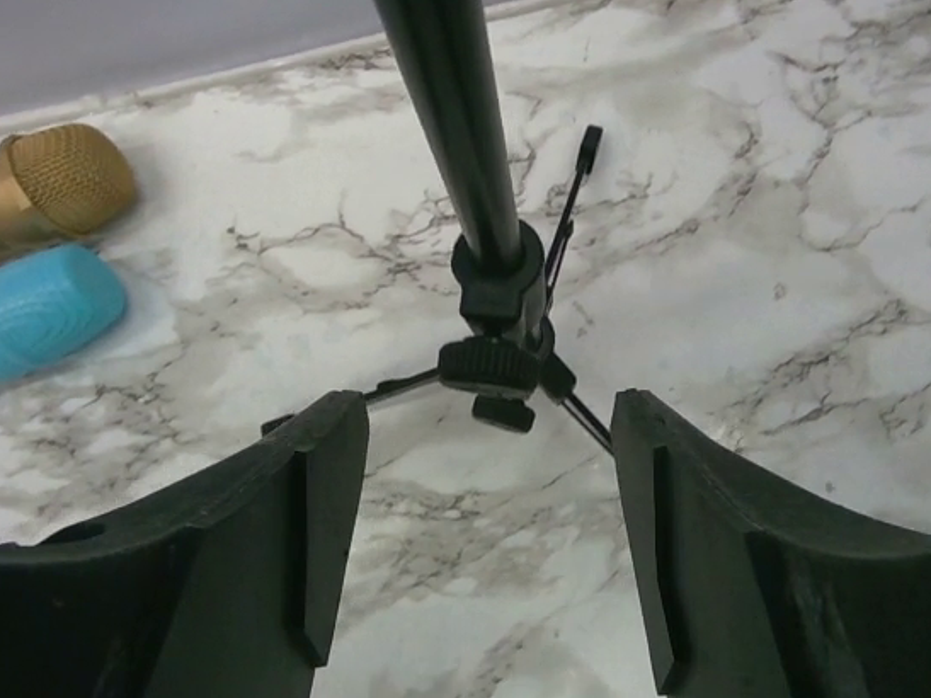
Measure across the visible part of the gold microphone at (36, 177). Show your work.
Actual span ≈ 4.4 cm
Edge pixels: (24, 137), (56, 240)
Span in the image = √((56 - 24)² + (240 - 137)²) = 108 px
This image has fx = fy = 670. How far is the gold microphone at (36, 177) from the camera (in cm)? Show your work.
Distance = focal length · actual span / span in the image = 670 · 4.4 / 108 = 27.3 cm
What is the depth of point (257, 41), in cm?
33.0
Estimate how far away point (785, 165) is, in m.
0.31
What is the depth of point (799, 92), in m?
0.32
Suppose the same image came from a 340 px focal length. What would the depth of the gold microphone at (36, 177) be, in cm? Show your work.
Distance = focal length · actual span / span in the image = 340 · 4.4 / 108 = 13.9 cm
